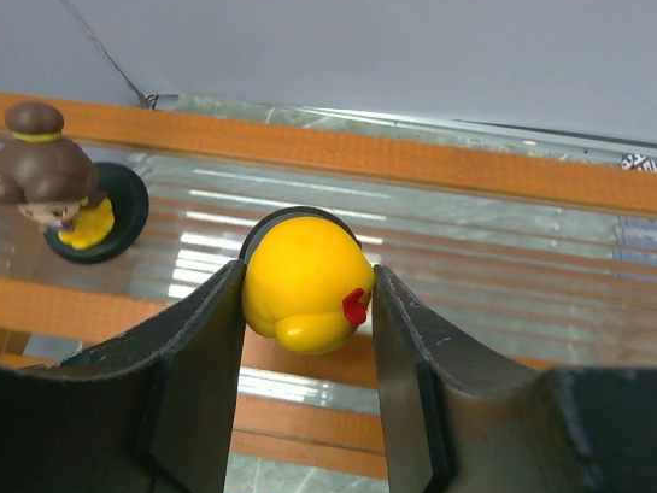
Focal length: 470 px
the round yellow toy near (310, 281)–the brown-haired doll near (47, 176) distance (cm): 9.8
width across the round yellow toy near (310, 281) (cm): 3.6
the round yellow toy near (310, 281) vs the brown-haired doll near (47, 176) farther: brown-haired doll
